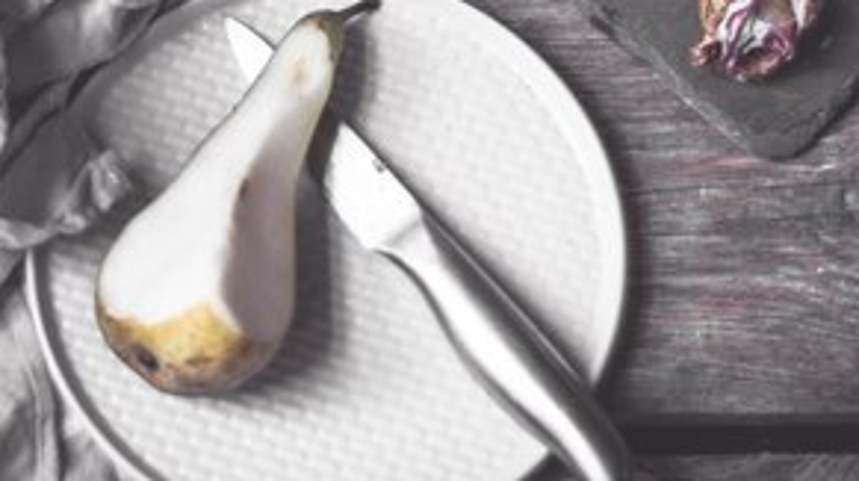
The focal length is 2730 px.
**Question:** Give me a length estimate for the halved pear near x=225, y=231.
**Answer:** About 5.5 inches

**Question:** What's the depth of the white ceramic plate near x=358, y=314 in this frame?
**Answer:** About 37.7 inches

